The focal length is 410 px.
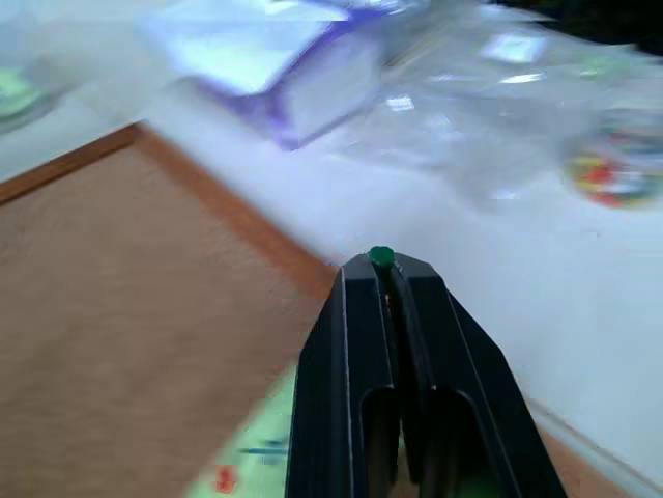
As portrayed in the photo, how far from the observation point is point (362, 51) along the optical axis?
0.287m

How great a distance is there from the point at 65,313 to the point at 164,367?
5.9cm

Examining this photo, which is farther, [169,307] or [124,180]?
[124,180]

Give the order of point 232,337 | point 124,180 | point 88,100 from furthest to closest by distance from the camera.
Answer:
point 88,100 → point 124,180 → point 232,337

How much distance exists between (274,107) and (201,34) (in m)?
0.081

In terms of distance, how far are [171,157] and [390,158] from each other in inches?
5.80

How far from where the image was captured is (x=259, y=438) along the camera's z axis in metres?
0.159

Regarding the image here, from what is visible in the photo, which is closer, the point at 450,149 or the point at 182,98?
the point at 450,149

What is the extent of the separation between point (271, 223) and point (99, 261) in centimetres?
9.2

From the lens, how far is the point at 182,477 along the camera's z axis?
5.90 inches

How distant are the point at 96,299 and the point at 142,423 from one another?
69mm

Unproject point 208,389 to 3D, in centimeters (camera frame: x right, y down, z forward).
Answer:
(-4.9, 5.9, 17.1)

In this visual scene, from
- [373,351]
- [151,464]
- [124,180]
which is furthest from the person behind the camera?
[124,180]

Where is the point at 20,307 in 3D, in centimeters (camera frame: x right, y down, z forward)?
(-14.7, 2.8, 19.4)

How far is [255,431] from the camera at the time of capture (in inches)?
6.32

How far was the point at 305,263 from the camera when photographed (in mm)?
213

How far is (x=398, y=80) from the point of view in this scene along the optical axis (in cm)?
33.2

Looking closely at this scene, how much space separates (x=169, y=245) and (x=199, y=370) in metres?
0.076

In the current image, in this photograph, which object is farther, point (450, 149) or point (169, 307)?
point (450, 149)

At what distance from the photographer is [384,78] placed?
335mm

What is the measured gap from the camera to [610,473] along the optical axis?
0.518 feet

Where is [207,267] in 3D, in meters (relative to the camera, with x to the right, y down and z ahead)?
(-0.061, 0.010, 0.211)

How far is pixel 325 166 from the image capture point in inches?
11.08
